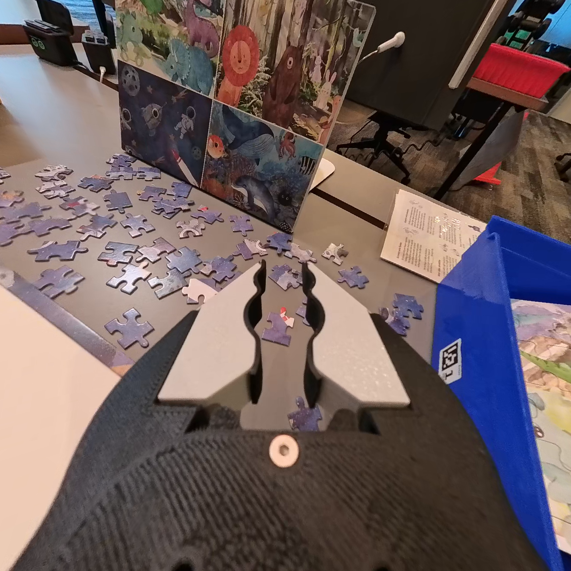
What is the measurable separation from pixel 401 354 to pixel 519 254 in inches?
11.26

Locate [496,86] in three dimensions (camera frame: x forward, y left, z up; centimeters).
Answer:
(104.3, -91.8, 86.8)

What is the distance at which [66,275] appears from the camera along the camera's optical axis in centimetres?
23.3

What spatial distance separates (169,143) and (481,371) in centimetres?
43.2

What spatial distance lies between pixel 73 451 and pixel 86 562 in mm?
182

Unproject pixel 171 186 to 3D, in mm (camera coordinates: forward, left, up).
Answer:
(346, 165, 144)

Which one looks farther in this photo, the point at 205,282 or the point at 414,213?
the point at 414,213

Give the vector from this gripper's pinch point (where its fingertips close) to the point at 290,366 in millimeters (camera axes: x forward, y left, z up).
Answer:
(67, -4, -89)

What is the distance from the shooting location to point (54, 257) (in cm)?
24.3

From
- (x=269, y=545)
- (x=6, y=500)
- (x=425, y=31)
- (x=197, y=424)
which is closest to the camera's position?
(x=269, y=545)

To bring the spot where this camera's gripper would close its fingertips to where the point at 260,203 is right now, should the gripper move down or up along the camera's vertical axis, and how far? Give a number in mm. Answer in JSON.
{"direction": "up", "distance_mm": 97}

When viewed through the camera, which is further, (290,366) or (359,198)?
(359,198)

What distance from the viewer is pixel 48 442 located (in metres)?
0.159

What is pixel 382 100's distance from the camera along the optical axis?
257mm

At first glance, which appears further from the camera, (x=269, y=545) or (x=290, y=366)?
(x=290, y=366)

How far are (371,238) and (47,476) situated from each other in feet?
1.297

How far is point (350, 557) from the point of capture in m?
0.038

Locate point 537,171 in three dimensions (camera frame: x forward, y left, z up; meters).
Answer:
(2.800, -2.942, 1.333)

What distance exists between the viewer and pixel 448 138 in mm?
3036

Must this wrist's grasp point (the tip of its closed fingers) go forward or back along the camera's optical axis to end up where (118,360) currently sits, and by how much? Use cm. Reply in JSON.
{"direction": "forward", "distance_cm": 4.4}

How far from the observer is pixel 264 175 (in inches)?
12.09

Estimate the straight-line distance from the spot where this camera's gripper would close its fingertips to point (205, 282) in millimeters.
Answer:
135

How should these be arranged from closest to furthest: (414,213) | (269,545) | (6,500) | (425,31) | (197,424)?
(269,545) → (197,424) → (6,500) → (425,31) → (414,213)

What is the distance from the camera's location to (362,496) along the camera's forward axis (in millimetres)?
44

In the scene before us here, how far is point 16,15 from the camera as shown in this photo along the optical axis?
0.591 meters

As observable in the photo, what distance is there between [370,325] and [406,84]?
0.286m

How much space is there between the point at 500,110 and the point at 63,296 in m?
1.974
